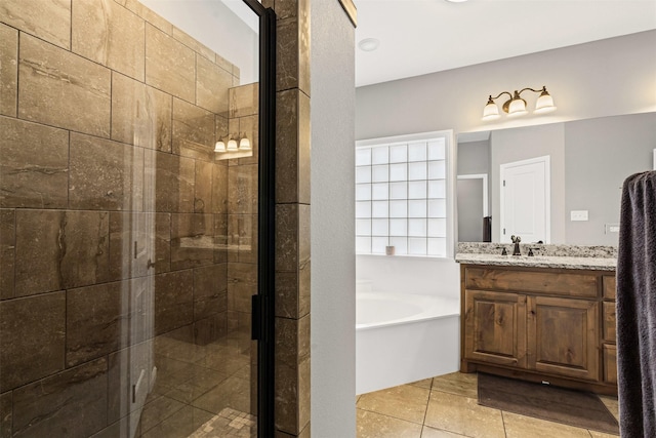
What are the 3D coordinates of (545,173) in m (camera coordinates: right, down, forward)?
(1.93, -0.40, 2.91)

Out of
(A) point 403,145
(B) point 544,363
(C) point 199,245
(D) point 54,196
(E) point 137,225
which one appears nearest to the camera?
(D) point 54,196

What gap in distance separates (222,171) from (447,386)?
98.0 inches

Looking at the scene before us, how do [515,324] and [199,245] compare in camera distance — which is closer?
[199,245]

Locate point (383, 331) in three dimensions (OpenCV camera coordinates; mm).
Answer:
(421, 851, 2475)

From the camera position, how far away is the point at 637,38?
2.66 metres

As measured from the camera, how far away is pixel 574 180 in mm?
2803

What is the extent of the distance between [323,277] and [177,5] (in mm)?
810

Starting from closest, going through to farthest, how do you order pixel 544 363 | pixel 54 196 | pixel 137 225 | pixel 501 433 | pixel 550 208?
pixel 54 196
pixel 137 225
pixel 501 433
pixel 544 363
pixel 550 208

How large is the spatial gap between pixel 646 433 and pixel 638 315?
0.94 ft

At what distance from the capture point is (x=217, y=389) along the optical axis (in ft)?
2.48

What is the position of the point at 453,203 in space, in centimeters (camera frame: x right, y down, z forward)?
(125, -15, 325)

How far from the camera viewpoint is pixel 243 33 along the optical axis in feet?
2.67

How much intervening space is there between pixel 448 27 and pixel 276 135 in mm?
2332

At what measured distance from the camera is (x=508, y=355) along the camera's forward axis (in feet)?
8.34

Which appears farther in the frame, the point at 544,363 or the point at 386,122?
the point at 386,122

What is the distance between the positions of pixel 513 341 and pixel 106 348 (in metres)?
2.77

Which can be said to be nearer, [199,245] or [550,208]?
[199,245]

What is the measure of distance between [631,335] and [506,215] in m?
2.39

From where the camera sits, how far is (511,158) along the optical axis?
121 inches

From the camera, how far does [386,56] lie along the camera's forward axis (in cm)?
299

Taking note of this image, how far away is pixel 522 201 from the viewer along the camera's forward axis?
3.00m

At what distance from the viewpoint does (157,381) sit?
0.63 meters
